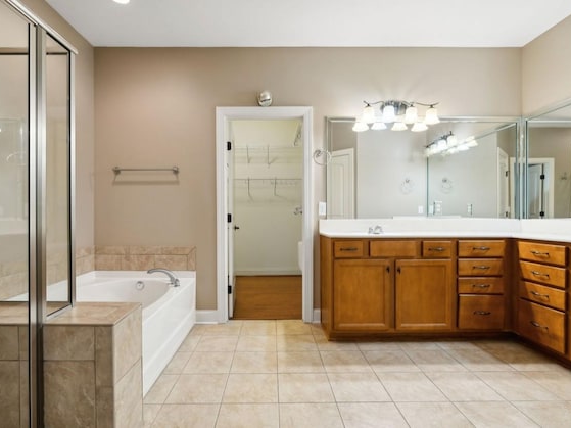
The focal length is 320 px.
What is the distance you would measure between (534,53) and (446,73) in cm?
74

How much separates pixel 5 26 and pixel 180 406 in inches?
81.4

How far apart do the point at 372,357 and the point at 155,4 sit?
9.96ft

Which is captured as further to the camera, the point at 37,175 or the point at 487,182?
the point at 487,182

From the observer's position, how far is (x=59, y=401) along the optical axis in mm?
1197

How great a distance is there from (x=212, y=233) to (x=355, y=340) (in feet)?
5.08

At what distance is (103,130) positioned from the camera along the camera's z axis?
294 centimetres

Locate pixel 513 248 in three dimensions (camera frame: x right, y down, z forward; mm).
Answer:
(1792, 274, 2640)

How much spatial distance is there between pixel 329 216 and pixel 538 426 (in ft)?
6.28

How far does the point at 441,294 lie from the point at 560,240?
834 millimetres

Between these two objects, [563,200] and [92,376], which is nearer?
[92,376]

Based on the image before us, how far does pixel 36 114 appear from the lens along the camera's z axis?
1231 mm

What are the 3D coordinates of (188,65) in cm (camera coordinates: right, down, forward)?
(-91, -138, 297)

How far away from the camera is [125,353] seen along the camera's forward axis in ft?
4.17

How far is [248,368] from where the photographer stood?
7.10 ft

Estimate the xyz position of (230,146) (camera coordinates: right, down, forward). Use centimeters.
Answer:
(-55, -66, 315)

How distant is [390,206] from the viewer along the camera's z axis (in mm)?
3063

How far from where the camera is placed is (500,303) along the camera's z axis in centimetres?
263

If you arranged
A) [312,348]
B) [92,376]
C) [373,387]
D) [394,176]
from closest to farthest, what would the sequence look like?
[92,376]
[373,387]
[312,348]
[394,176]

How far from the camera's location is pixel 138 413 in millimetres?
1372

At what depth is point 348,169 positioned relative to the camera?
120 inches

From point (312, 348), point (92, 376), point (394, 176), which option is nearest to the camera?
point (92, 376)

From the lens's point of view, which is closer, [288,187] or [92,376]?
[92,376]
